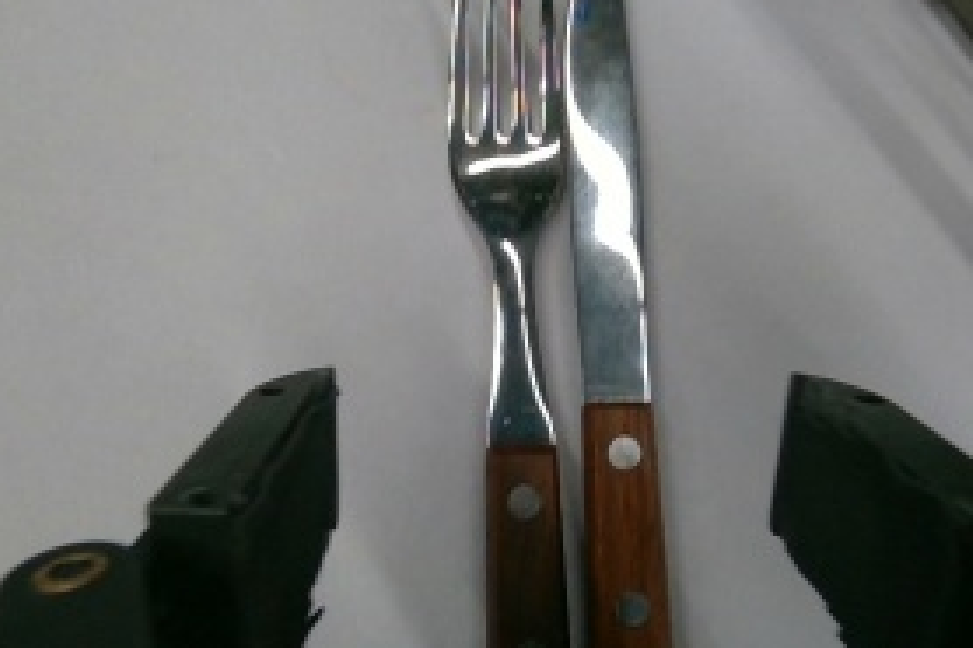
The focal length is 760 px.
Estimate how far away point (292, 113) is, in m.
0.163
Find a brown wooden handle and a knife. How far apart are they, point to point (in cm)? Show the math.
Brown wooden handle: pixel (628, 618), depth ≈ 13.1 cm
Knife: pixel (621, 439), depth ≈ 13.9 cm
Difference in the image plane ≈ 3.0 cm
Depth difference = 13.9 − 13.1 = 0.8 cm
Distance = √(difference in the image plane² + depth difference²) = √(3.0² + 0.8²) = 3.1 cm
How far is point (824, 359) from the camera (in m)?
0.150
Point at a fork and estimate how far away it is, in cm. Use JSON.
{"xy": [505, 155], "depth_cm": 15.9}
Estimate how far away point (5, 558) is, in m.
0.143
